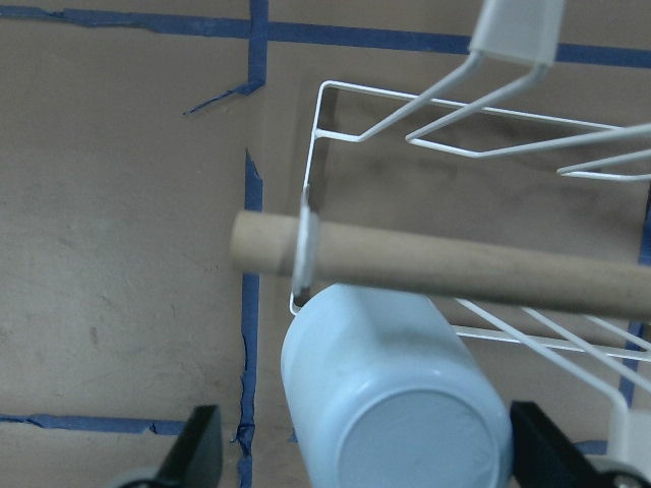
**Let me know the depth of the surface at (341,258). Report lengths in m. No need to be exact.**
Roughly 0.10 m from the viewpoint.

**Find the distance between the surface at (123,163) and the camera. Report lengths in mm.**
Close to 268 mm.

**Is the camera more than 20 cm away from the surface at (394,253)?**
No.

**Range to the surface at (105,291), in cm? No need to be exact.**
I'd estimate 28 cm.

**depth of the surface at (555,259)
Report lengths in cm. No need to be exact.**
That's 10 cm.

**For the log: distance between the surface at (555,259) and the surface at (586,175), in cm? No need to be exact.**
Estimated: 20 cm.

